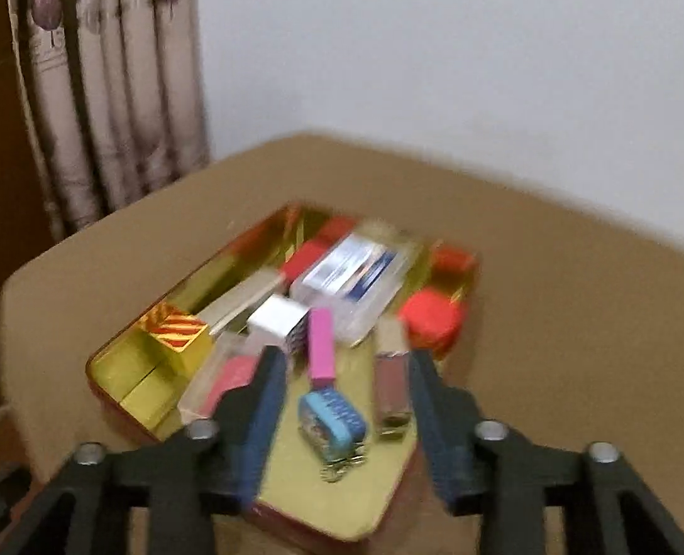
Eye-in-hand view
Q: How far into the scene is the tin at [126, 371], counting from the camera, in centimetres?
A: About 22.9 cm.
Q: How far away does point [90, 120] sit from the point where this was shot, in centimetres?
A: About 63.8 cm.
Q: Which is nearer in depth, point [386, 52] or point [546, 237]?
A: Point [546, 237].
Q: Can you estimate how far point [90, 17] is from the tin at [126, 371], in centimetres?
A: About 73.5 cm.
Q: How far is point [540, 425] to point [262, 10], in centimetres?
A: About 74.2 cm.
